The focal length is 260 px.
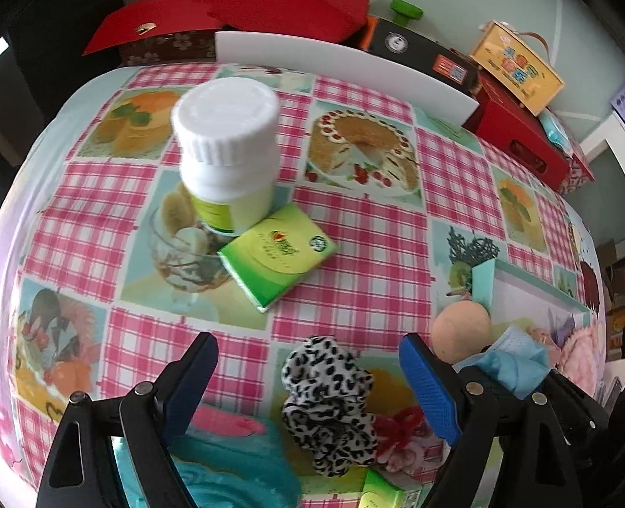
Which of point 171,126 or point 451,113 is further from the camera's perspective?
point 451,113

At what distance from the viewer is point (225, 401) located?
14.1 centimetres

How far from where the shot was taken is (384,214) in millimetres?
211

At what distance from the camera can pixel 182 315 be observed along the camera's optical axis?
154 mm

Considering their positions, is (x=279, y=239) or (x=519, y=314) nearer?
(x=279, y=239)

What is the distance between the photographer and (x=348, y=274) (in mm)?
186

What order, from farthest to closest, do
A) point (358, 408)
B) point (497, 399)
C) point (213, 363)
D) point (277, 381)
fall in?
1. point (277, 381)
2. point (358, 408)
3. point (213, 363)
4. point (497, 399)

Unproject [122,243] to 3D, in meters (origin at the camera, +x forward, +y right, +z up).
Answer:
(0.158, -0.146, 0.010)

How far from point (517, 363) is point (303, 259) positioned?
14.3 cm

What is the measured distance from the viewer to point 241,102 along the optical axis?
9.9 cm

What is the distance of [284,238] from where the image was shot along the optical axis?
163 mm

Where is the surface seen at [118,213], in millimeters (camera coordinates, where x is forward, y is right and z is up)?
(165, -159, 36)

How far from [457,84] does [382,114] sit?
0.575ft

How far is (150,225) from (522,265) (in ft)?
1.254

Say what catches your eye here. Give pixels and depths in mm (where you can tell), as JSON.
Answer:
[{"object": "white bottle", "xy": [229, 155], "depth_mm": 100}, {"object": "leopard-print scrunchie", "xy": [329, 398], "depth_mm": 124}, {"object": "green carton", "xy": [279, 256], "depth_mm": 158}, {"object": "teal embossed box", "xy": [225, 481]}, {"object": "mask", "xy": [513, 364], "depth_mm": 94}]

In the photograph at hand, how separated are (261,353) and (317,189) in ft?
0.437

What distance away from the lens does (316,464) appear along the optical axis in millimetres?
116

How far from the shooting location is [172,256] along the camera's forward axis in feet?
0.545
